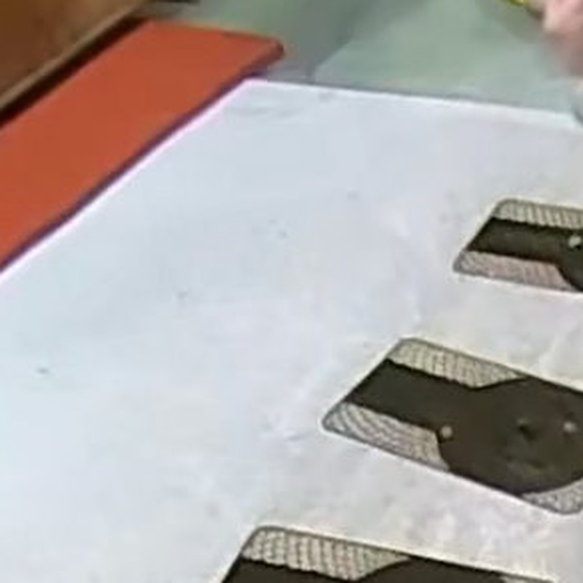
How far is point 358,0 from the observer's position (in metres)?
0.724

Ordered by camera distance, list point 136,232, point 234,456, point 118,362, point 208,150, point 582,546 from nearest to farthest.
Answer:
point 582,546
point 234,456
point 118,362
point 136,232
point 208,150

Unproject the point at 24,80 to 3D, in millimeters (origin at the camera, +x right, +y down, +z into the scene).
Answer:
(-113, -90, 615)

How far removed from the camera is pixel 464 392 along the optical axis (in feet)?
1.410

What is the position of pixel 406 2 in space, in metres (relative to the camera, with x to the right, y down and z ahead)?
(0.056, -0.140, 0.680)

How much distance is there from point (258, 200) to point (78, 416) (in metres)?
0.130

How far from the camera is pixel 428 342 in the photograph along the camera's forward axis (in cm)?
45.1

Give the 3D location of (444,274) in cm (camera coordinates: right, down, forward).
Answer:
(5.3, -0.6, 48.2)

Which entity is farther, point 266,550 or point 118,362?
point 118,362

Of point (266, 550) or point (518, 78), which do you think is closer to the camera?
point (266, 550)

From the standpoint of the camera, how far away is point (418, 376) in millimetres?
439

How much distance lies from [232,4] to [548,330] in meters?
0.333

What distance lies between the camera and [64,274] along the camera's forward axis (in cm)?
50.5

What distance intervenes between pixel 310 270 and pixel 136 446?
0.101m

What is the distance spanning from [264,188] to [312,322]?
0.090 meters

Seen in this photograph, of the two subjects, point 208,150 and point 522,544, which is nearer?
point 522,544

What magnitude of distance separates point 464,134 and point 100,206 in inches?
5.75

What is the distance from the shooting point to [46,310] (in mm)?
488

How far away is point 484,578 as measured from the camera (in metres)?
0.361

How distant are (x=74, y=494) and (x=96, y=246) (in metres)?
0.128

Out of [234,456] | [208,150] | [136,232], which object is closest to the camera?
[234,456]

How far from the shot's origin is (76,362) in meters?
0.466

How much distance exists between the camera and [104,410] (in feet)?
1.464
